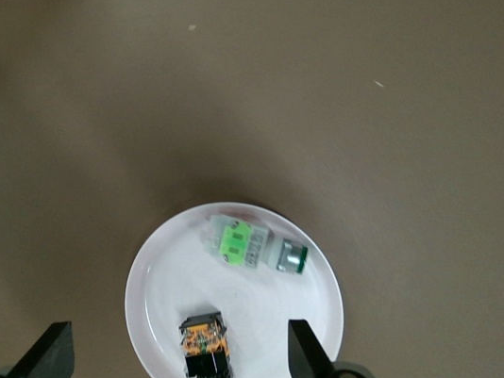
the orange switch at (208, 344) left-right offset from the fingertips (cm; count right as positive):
+1.5
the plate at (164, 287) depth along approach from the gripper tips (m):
0.165
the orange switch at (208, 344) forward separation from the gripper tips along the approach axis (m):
0.129
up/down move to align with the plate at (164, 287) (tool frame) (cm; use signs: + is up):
-4.4
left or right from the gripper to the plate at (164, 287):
left
